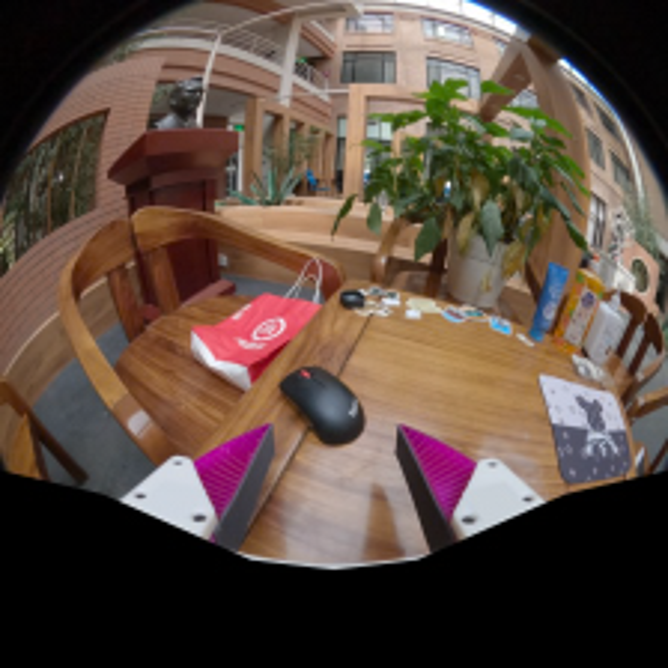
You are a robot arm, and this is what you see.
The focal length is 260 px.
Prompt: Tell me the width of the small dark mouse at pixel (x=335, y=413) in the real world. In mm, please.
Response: 47 mm

